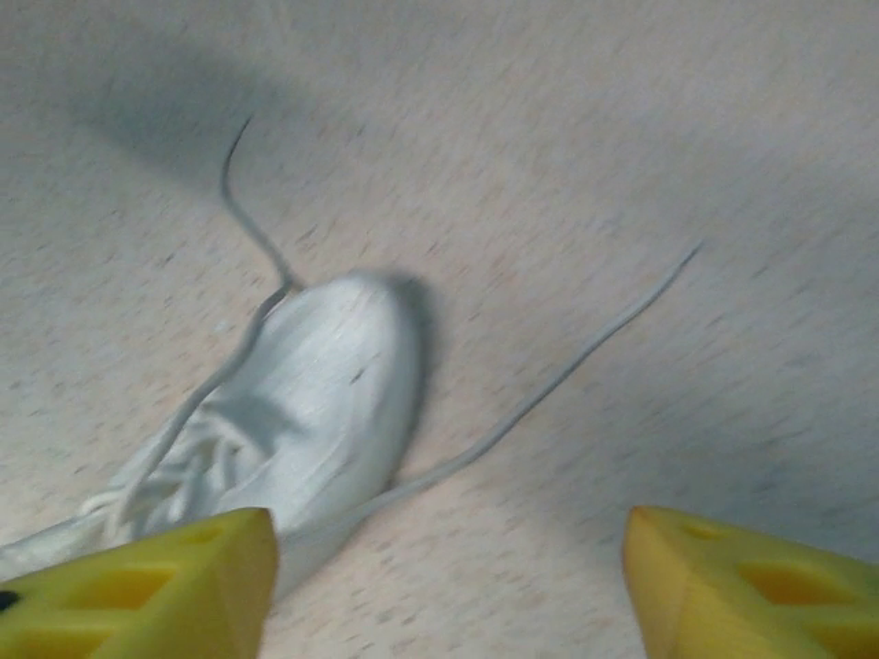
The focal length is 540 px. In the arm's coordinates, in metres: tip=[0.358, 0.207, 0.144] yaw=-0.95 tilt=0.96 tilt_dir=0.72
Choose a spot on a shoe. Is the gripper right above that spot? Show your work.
Shoe: pixel (300, 438)
Spot straight below the gripper: (500, 584)
Error right in the picture: about -0.075 m
Error up in the picture: about 0.053 m
Picture right, in the arm's axes = (cos(yaw), sin(yaw)) = (cos(-0.95), sin(-0.95)) = (0.582, -0.813)
Picture up, in the arm's axes = (-sin(yaw), cos(yaw)) = (0.813, 0.582)
Move = error right * picture right + error up * picture up = -0.075 * (0.582, -0.813) + 0.053 * (0.813, 0.582) = (-0.001, 0.092) m
New position = tip + move = (0.358, 0.207) + (-0.001, 0.092) = (0.357, 0.299) m
Distance to move = sqrt((-0.001)^2 + 0.092^2) = 0.092 m
Lined up (within 0.02 m)? 0.092 >= 0.02, so no
